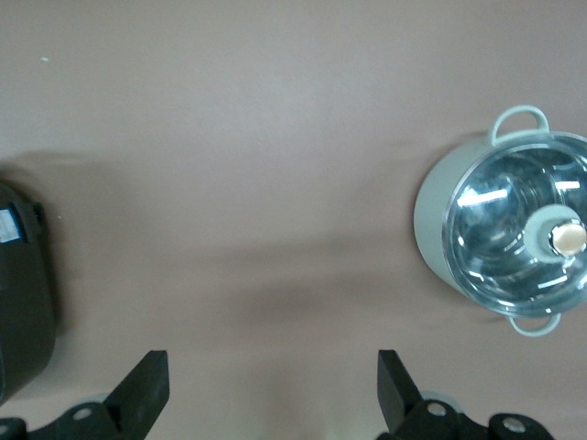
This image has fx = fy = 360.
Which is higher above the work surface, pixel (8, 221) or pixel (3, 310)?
pixel (3, 310)
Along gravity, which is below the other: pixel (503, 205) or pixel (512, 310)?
pixel (503, 205)
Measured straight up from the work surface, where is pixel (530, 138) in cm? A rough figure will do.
12
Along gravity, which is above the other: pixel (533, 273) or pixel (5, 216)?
pixel (5, 216)
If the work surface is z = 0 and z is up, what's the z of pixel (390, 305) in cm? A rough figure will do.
0
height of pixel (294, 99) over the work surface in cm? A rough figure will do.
0
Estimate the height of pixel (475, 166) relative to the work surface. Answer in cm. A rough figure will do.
13
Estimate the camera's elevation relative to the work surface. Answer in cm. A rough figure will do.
57
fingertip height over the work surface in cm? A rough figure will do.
42
